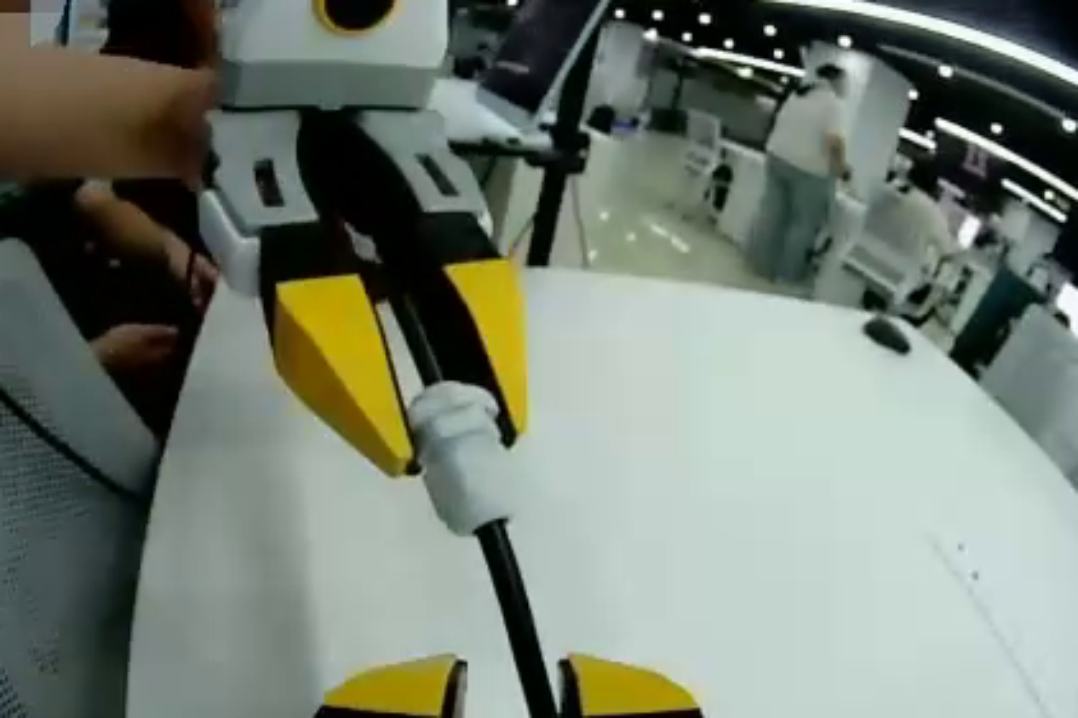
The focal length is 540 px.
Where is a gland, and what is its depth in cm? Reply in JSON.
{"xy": [455, 445], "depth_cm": 10.8}
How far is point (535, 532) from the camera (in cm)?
30.1
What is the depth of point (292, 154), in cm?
14.2
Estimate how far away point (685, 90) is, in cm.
494.5
